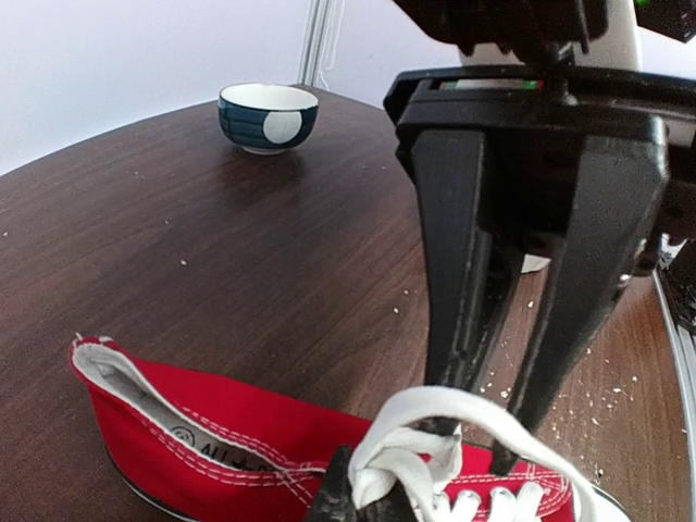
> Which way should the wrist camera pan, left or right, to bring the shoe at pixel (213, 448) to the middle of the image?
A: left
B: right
A: left
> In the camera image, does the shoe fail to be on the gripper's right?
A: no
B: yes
B: yes
